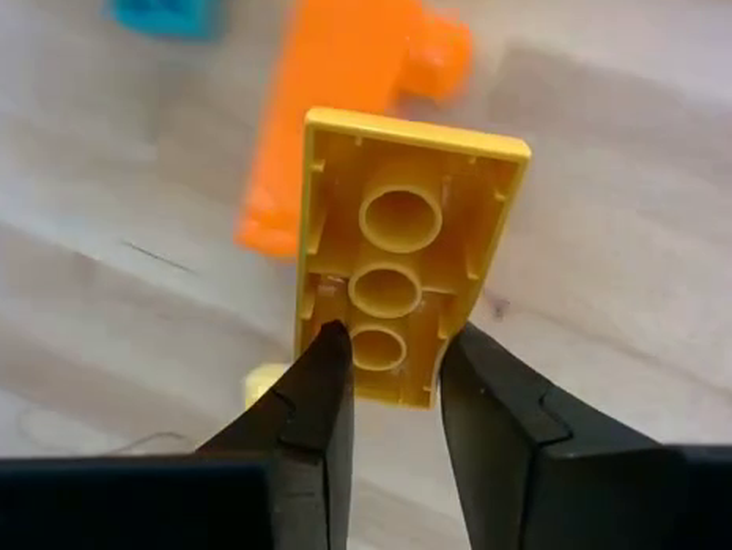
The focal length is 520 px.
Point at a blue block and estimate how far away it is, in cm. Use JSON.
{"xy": [164, 8], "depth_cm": 18.2}
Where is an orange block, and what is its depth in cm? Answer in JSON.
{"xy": [370, 51], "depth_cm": 16.0}
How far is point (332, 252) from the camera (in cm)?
9.6
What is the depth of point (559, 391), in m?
0.075
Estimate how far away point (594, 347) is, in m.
0.188
